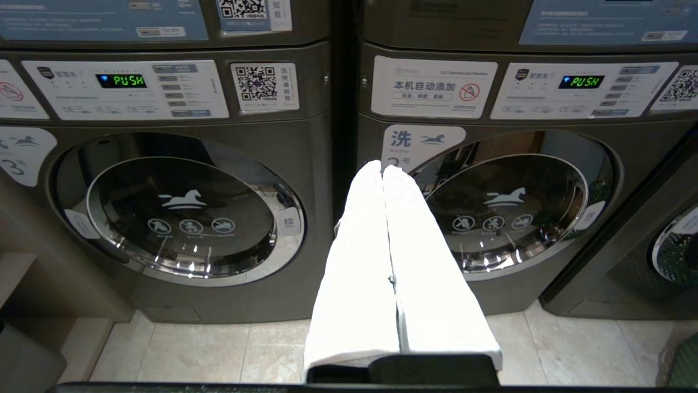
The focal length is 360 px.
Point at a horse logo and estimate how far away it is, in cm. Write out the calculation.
Location: (510, 200)
Edges: (484, 202), (519, 196)
Apparent size = sqrt((519 - 484)^2 + (202 - 196)^2) = 36 px
Physical size ≈ 8.0 cm
Depth = focal length * physical size / apparent size = 360 * 8.0 / 36 = 80.0 cm
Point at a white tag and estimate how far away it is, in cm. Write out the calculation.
Location: (422, 88)
Edges: (372, 85), (489, 91)
Apparent size = sqrt((489 - 372)^2 + (91 - 85)^2) = 117 px
Physical size ≈ 19.0 cm
Depth = focal length * physical size / apparent size = 360 * 19.0 / 117 = 58.5 cm
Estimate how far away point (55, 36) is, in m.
0.487
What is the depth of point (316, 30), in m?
0.524
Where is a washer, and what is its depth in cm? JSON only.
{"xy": [519, 127], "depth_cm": 63.7}
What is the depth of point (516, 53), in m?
0.533
